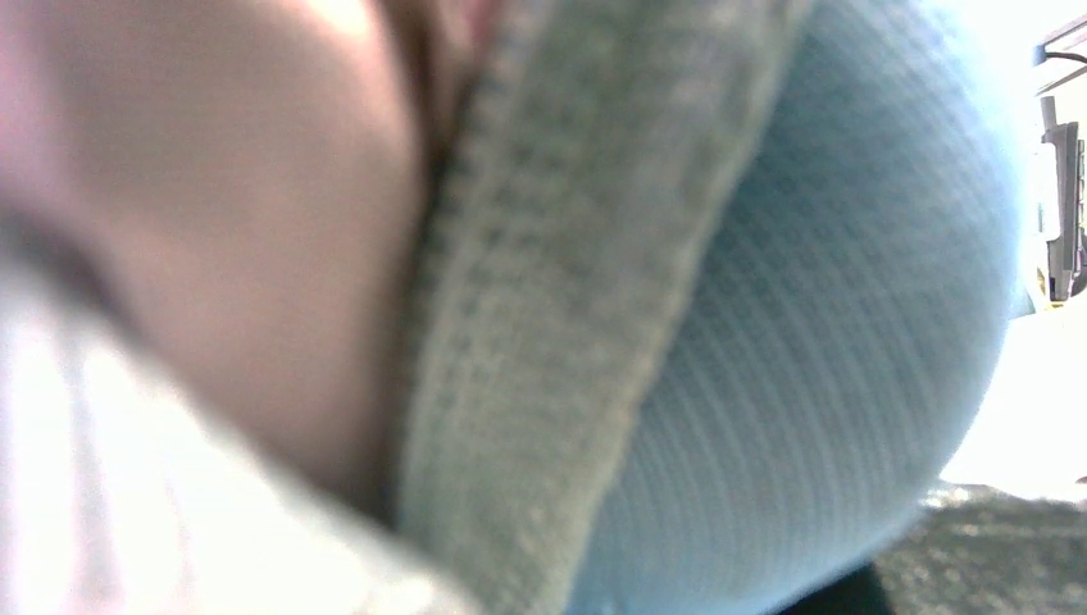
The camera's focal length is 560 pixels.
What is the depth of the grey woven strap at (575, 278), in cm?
6.4
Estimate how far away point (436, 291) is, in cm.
6.5
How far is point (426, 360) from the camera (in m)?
0.065
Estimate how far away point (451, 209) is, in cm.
6.4
